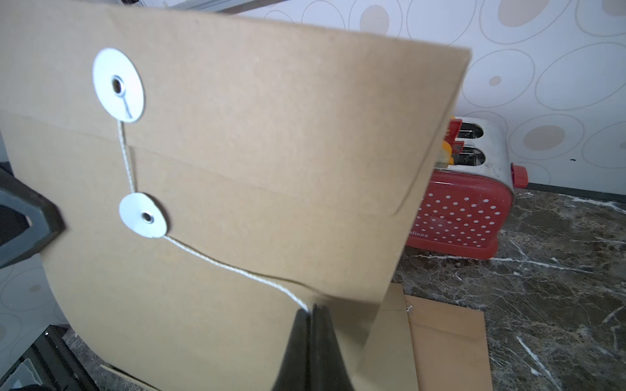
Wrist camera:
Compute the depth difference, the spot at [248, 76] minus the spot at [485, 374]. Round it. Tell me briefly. -0.26 m.
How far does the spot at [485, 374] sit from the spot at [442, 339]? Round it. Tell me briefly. Close to 0.06 m.
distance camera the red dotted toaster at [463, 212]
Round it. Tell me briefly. 0.35 m.
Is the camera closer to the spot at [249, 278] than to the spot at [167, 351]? Yes
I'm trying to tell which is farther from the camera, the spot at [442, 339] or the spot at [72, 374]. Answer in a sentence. The spot at [72, 374] is further away.
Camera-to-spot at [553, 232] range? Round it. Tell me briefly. About 0.42 m.
